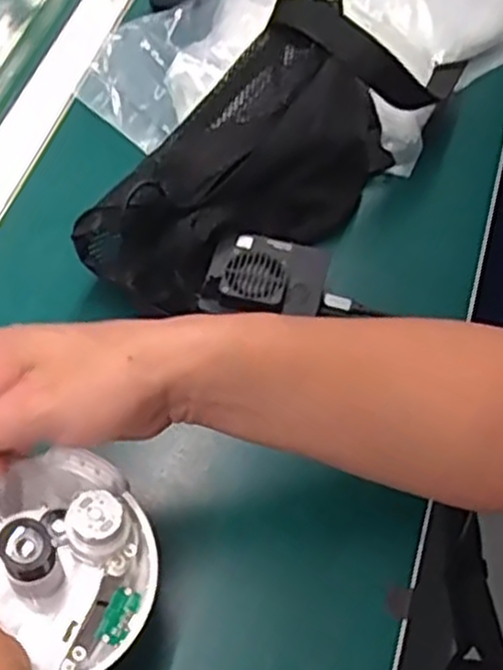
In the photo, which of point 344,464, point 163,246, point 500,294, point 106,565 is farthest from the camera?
point 500,294

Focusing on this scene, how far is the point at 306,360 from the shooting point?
14.40 inches

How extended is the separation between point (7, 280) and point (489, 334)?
0.337 meters

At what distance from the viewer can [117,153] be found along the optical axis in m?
0.617

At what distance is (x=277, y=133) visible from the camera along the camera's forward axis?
537 mm

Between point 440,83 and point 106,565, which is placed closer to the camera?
point 106,565

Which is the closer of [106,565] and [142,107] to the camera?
[106,565]

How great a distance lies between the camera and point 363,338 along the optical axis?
378 millimetres

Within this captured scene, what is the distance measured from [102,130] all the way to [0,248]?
5.13 inches

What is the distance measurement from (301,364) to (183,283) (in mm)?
172

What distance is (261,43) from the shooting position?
0.576 m

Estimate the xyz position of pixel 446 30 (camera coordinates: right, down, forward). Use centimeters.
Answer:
(15.4, -24.0, 68.0)

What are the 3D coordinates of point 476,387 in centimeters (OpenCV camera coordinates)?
(10.5, 2.6, 37.5)

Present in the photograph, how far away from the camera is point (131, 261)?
0.513 meters

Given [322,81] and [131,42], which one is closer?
[322,81]

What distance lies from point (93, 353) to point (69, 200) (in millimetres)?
291

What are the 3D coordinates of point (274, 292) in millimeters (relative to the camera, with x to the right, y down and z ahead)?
(14, -25, 498)

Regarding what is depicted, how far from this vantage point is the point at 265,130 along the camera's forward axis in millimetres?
539

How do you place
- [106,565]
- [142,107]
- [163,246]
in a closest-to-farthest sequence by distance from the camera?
1. [106,565]
2. [163,246]
3. [142,107]

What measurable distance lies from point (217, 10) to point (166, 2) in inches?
2.08

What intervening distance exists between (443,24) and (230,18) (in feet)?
0.573

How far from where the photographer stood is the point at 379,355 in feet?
1.219

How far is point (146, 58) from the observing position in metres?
0.656
